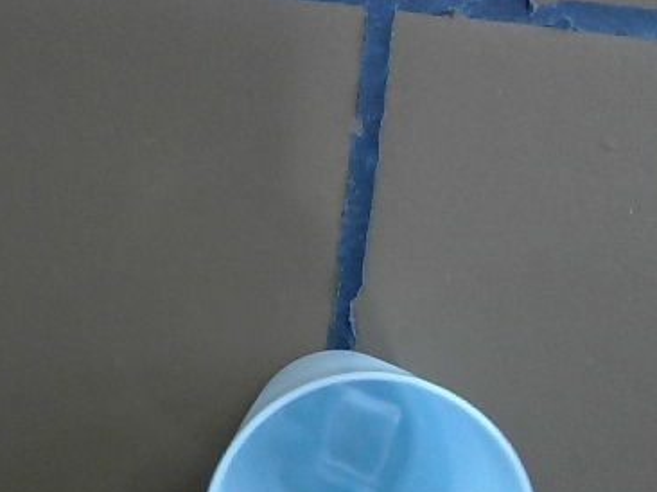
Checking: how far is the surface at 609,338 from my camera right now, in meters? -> roughly 0.28 meters
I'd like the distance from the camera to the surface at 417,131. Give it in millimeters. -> roughly 273 millimeters
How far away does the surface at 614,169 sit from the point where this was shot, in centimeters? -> roughly 28 centimeters
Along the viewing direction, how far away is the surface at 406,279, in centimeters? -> roughly 28 centimeters
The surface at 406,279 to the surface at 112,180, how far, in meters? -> roughly 0.10 meters
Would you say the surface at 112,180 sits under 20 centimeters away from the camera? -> nope
